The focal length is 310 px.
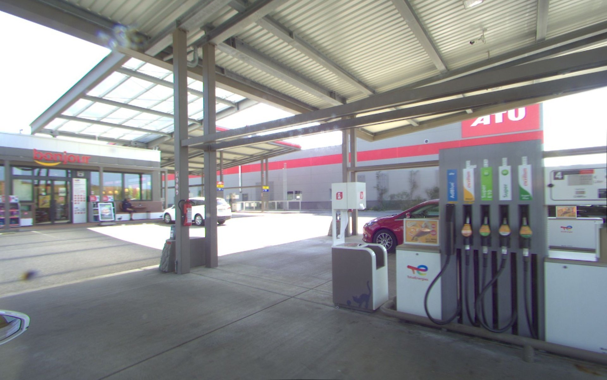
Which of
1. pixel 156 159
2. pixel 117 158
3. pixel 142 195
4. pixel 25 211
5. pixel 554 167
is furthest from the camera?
pixel 142 195

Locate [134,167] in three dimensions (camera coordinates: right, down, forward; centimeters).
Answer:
(-979, -160, 1791)

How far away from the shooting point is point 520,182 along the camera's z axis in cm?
309

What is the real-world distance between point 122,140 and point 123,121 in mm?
3454

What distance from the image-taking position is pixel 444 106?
395 cm

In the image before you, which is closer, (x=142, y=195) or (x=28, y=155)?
(x=28, y=155)

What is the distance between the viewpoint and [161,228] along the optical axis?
15259mm

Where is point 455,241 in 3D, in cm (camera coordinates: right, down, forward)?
(162, 47, 332)

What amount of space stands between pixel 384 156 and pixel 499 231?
2946cm

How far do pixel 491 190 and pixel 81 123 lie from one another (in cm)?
2036

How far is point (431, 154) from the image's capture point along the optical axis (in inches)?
1142

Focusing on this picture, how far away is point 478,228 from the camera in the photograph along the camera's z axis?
328 centimetres

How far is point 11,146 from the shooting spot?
14848 millimetres

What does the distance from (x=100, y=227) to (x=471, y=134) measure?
28.0 meters

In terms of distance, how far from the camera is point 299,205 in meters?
37.9

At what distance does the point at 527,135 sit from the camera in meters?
24.7

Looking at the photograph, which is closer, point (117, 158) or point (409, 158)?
point (117, 158)

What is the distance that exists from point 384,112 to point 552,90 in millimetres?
1806

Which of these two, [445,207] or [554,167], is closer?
[554,167]

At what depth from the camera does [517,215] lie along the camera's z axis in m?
3.09

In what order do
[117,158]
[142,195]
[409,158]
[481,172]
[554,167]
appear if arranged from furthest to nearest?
[409,158]
[142,195]
[117,158]
[481,172]
[554,167]

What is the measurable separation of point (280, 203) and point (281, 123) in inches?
1386

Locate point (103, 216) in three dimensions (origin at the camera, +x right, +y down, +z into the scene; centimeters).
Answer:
(-1048, 104, 1620)
